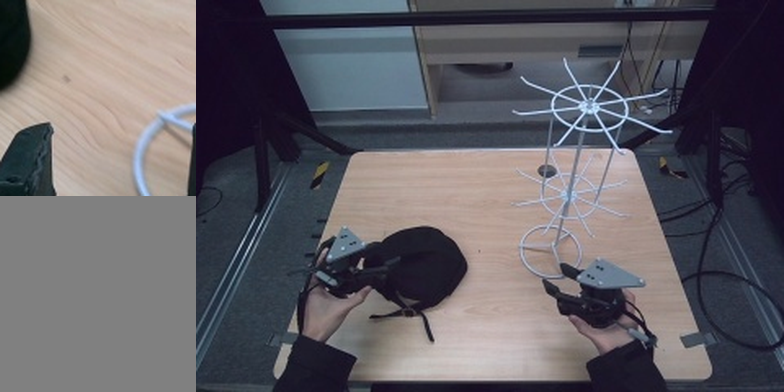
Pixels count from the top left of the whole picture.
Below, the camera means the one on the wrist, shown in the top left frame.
point (x=140, y=96) z distance from camera ... 29.7 centimetres
point (x=190, y=117) to point (x=164, y=156) straight line ... 4.8 centimetres
point (x=190, y=117) depth estimate ... 27.7 centimetres
camera-nearest of point (x=141, y=164) and point (x=101, y=2) ... point (x=141, y=164)
lens-to-point (x=166, y=135) distance ... 26.1 centimetres
camera depth of point (x=118, y=125) ... 26.9 centimetres
